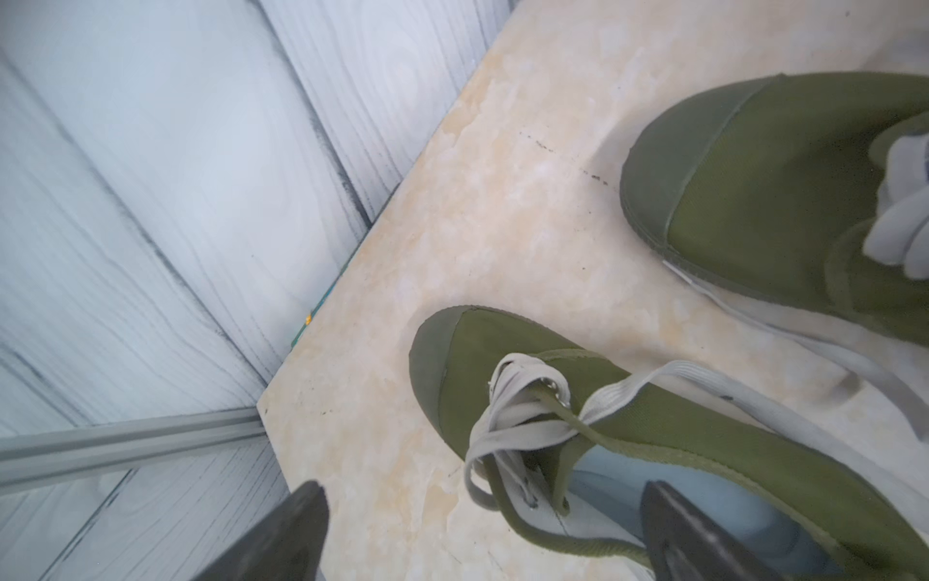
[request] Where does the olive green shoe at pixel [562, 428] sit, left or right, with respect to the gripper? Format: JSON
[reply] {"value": "right"}
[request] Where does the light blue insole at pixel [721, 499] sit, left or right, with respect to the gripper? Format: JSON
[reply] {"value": "right"}
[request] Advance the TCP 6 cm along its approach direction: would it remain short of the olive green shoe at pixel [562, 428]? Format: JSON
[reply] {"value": false}
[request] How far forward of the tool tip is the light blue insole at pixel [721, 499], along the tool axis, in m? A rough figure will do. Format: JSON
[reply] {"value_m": 0.03}
